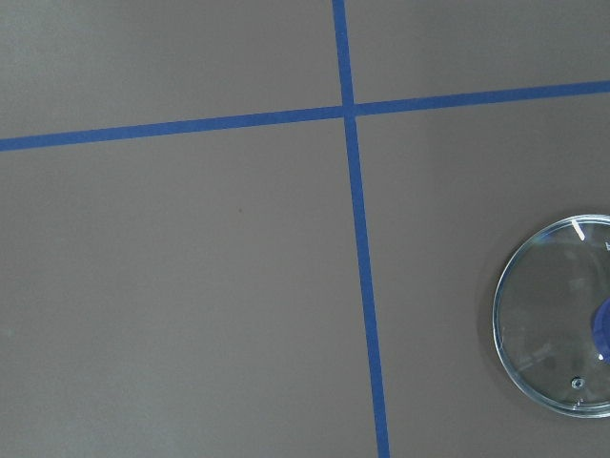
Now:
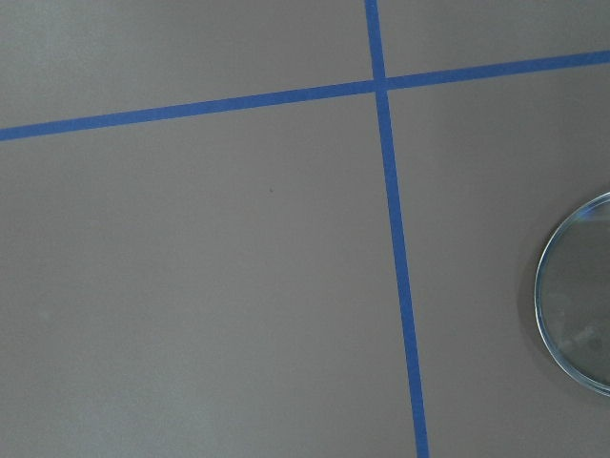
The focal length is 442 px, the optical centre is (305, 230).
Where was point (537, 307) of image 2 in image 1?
[494, 327]
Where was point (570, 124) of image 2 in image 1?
[528, 153]
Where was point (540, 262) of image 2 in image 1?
[499, 285]
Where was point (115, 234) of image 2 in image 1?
[83, 251]
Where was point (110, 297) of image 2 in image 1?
[76, 314]
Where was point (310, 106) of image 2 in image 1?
[280, 129]
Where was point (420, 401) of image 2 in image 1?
[383, 418]
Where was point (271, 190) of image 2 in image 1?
[240, 210]
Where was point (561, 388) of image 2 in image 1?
[517, 405]
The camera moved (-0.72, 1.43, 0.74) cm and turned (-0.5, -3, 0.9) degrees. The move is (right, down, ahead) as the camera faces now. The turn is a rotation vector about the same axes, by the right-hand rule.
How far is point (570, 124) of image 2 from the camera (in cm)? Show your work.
In image 1: (528, 153)
Lens distortion: small
Corrected for the turn = (528, 153) rotated by (0.5, 3, -0.9) degrees = (557, 143)
Shift in y = 143 − 124 = 19 px
Pixels from centre = 143 − 230 = -87 px
Depth = (focal length × move down − pixels from centre × move ahead) ÷ shift = (442 × 1.43 − (-87) × 0.74) ÷ 19 = (632.06 − (-64.38)) ÷ 19 = 696.44 ÷ 19 = 36.7 cm
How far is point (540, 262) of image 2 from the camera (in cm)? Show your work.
In image 1: (499, 285)
Lens distortion: small
Corrected for the turn = (499, 285) rotated by (0.5, 3, -0.9) degrees = (528, 279)
Shift in y = 279 − 262 = 17 px
Pixels from centre = 279 − 230 = 49 px
Depth = (focal length × move down − pixels from centre × move ahead) ÷ shift = (442 × 1.43 − 49 × 0.74) ÷ 17 = (632.06 − 36.26) ÷ 17 = 595.8 ÷ 17 = 35.0 cm
